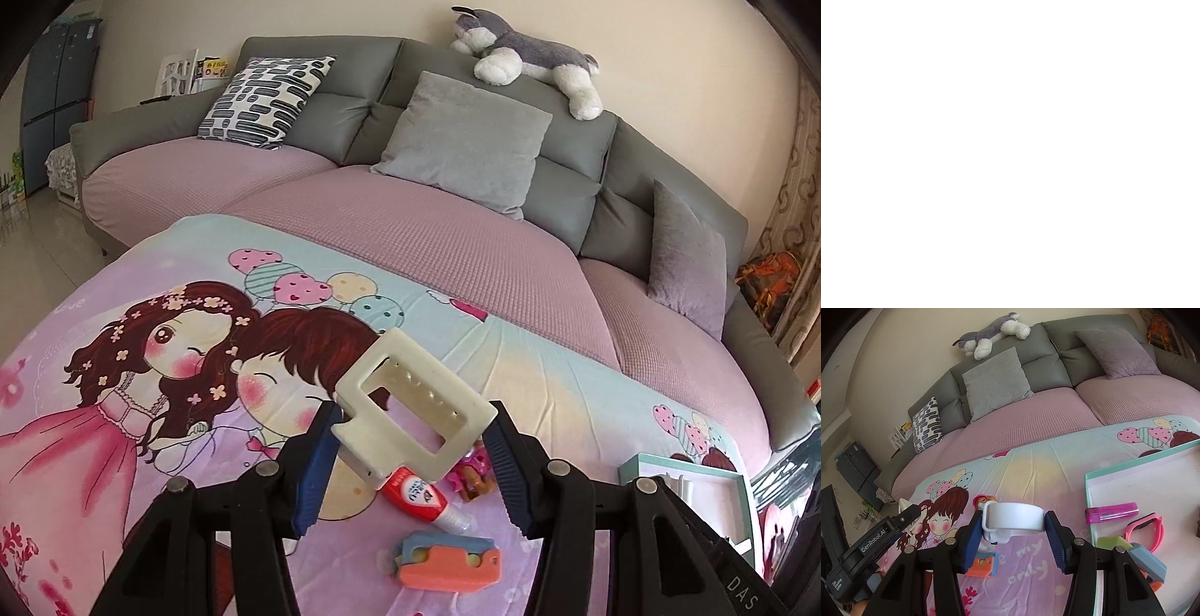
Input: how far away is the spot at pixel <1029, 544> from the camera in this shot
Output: Roughly 19.6 cm.
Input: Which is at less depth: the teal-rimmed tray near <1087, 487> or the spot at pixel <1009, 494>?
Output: That's the teal-rimmed tray near <1087, 487>.
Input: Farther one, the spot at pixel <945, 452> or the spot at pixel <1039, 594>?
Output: The spot at pixel <945, 452>, it's more distant.
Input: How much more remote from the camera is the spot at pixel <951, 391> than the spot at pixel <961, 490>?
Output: Around 61.1 cm, I think.
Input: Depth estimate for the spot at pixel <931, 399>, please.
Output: 92.9 cm or so.
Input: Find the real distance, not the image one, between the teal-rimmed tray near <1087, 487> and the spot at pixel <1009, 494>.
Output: Somewhere around 14.9 cm.
